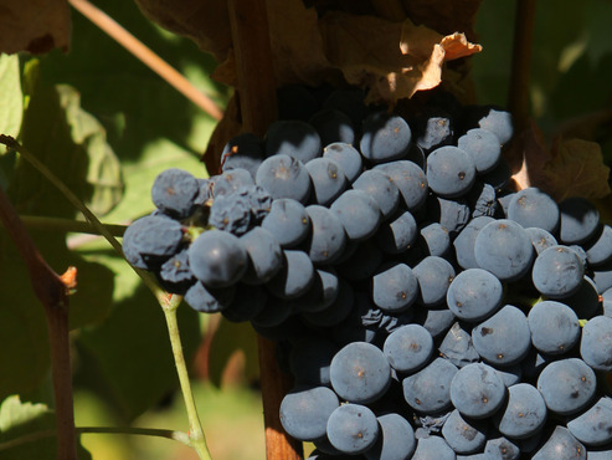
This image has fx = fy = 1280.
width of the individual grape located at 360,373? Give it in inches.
Approximately 0.5 inches.
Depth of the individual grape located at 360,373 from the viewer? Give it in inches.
Approximately 11.1 inches.
